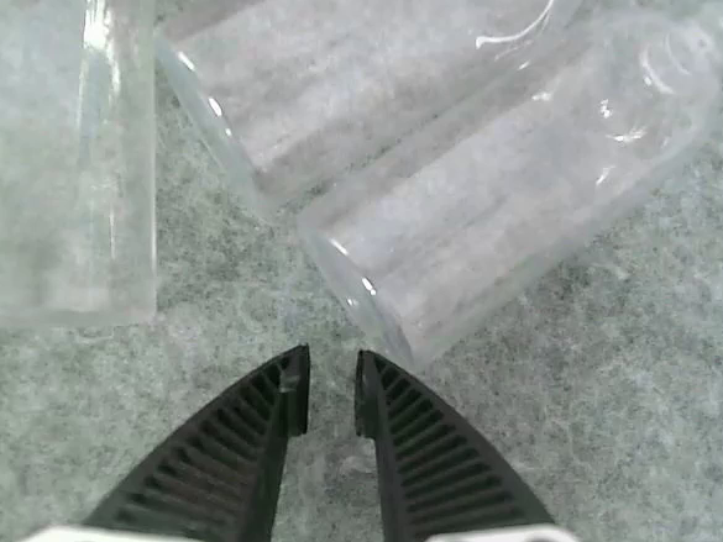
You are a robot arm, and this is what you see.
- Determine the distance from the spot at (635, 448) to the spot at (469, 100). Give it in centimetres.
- approx. 10.4 centimetres
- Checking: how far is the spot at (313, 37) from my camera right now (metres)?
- approx. 0.146 metres
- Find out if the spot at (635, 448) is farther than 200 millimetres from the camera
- no
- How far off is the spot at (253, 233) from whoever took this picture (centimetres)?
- approx. 13.9 centimetres
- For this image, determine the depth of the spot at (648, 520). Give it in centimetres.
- approx. 14.8 centimetres
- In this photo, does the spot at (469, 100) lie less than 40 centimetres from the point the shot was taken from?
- yes
